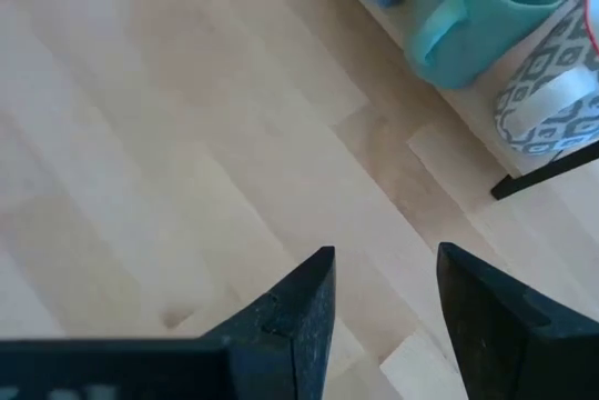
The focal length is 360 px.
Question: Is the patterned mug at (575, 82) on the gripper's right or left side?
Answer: right

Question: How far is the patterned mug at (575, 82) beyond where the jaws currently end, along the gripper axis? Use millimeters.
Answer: approx. 117 millimetres

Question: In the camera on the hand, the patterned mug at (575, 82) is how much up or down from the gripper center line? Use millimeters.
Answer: 48 millimetres up

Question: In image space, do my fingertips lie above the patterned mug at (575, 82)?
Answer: no

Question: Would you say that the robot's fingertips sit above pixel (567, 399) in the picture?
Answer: yes

